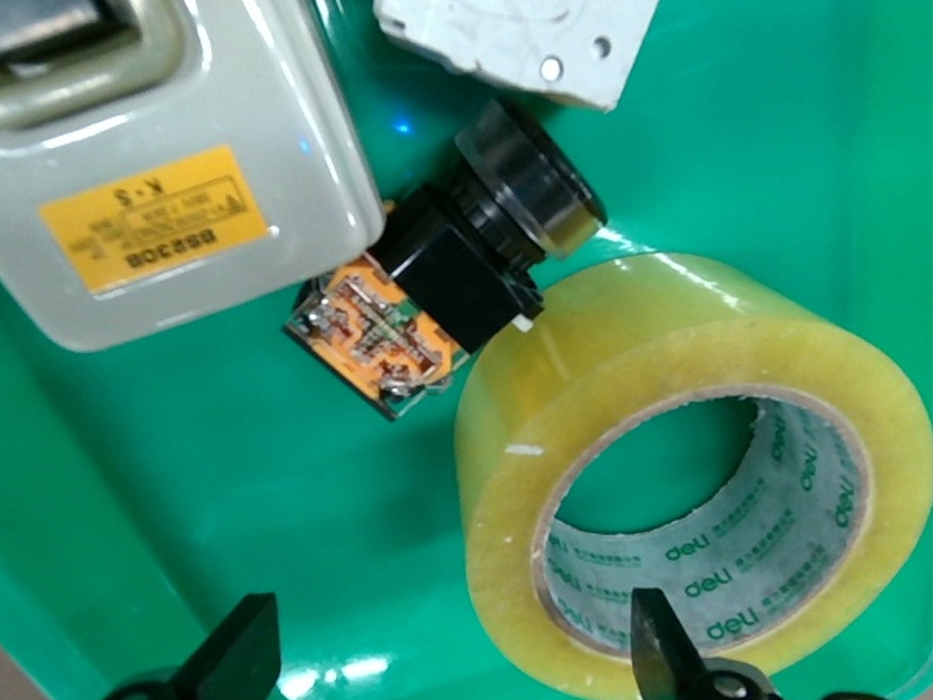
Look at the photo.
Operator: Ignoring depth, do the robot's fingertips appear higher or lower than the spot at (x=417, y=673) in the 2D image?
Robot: Higher
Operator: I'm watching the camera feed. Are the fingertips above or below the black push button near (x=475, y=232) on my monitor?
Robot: Below
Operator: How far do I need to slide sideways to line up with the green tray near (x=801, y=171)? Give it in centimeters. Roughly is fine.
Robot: 9 cm to the right
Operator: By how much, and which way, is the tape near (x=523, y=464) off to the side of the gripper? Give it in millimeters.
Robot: 16 mm to the right
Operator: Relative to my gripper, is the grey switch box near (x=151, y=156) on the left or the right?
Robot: Left
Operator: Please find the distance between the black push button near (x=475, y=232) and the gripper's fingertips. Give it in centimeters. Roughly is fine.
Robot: 10 cm
